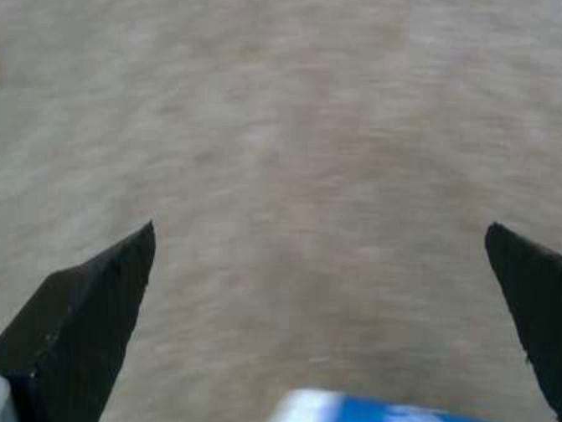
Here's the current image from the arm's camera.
<question>Say the depth of the spot at (330, 301).
[A] 96 centimetres
[B] 206 centimetres
[C] 21 centimetres
[D] 45 centimetres</question>
<answer>C</answer>
<question>Between the spot at (102, 201) and the spot at (348, 12), what's the distance?
[A] 28 centimetres
[B] 19 centimetres
[C] 9 centimetres
[D] 13 centimetres</question>
<answer>B</answer>
<question>Nearer to camera: the spot at (116, 311), or the spot at (496, 31)?
[A] the spot at (116, 311)
[B] the spot at (496, 31)</question>
<answer>A</answer>
<question>Between the spot at (418, 42) and the spot at (163, 275), how far is it?
[A] 38 centimetres
[B] 19 centimetres</question>
<answer>B</answer>
<question>Estimate how far from the lens the spot at (348, 12) is.
[A] 27 centimetres
[B] 15 centimetres
[C] 49 centimetres</question>
<answer>A</answer>
